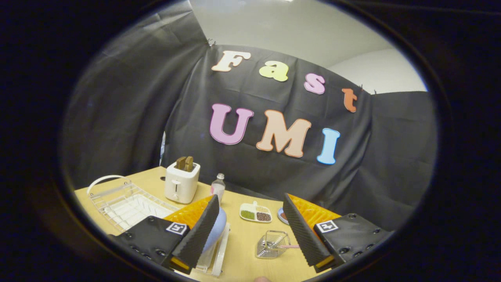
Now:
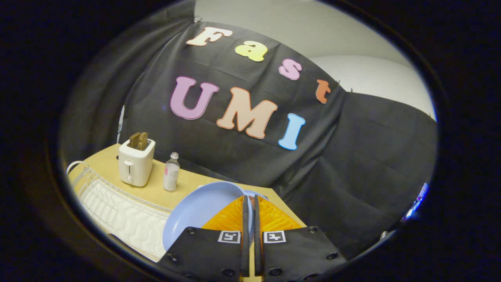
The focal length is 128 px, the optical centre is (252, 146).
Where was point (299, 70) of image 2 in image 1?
[323, 83]
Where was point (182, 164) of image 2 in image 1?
[227, 185]
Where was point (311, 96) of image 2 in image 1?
[341, 107]
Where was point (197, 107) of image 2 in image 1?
[235, 133]
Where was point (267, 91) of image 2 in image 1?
[298, 110]
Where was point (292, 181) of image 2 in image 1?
[333, 195]
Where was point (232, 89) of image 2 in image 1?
[266, 112]
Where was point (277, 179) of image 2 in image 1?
[318, 195]
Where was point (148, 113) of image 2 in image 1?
[188, 139]
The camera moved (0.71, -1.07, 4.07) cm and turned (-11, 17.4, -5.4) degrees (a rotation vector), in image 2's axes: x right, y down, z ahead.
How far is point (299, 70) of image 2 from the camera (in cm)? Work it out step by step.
Match in image 1: (323, 83)
Lens distortion: too large to triangulate
Depth by eye ≈ 92.9 cm
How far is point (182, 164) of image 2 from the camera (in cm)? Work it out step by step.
Match in image 1: (227, 185)
Lens distortion: too large to triangulate
Depth by eye ≈ 82.0 cm
